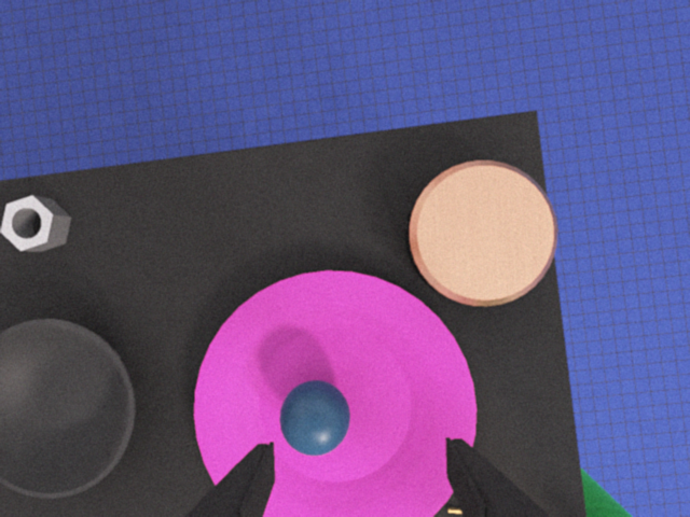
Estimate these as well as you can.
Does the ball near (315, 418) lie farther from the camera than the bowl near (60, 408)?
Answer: Nope
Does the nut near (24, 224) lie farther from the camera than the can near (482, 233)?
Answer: Yep
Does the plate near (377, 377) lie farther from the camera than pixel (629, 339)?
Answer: Nope
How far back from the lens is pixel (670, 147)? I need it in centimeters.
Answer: 107.4 cm
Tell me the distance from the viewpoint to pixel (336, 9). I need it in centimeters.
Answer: 111.9 cm
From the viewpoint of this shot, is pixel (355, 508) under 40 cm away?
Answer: Yep
